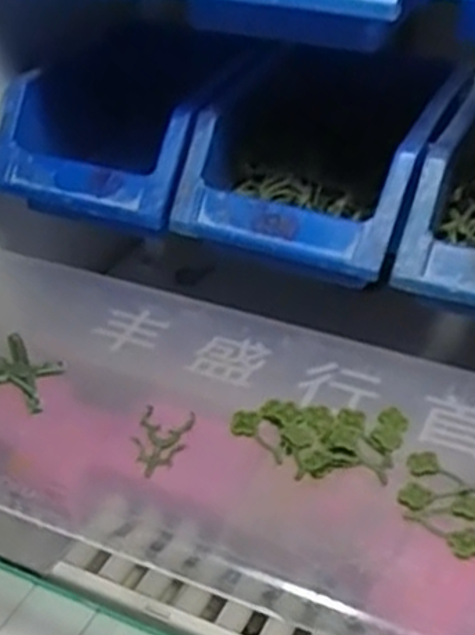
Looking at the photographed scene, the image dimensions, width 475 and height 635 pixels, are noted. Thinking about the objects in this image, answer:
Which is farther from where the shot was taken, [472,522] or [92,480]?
[92,480]

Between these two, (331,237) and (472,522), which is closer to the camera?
(472,522)

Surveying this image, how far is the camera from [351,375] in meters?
0.451

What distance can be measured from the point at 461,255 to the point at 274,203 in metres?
0.102

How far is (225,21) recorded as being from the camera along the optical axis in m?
0.464

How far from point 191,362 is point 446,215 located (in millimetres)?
156

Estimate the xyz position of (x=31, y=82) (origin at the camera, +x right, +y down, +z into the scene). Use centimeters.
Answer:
(-12.8, -14.4, 55.8)

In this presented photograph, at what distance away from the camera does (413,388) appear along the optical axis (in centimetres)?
44.1

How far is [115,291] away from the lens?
1.642 ft

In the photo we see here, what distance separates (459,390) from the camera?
0.439 m

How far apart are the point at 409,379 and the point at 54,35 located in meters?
0.310

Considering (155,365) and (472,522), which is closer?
(472,522)

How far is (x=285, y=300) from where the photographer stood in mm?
705

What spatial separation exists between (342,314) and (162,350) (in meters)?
0.263

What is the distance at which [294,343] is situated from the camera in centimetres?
46.9

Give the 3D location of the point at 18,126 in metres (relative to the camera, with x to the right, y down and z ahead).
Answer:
(-0.135, -0.116, 0.552)

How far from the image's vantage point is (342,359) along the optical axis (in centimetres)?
45.8

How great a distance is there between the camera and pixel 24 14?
547 millimetres

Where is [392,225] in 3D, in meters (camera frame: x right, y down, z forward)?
(0.078, -0.045, 0.473)

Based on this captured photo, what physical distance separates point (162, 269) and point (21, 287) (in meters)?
0.204
